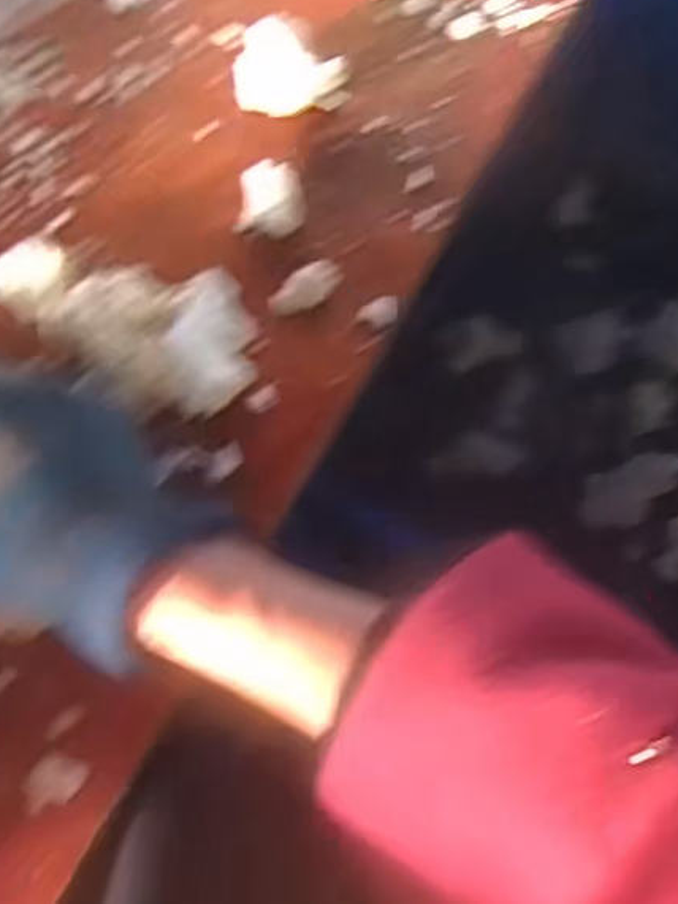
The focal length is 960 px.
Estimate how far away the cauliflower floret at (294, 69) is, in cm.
50.1
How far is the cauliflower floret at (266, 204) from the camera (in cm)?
47.5
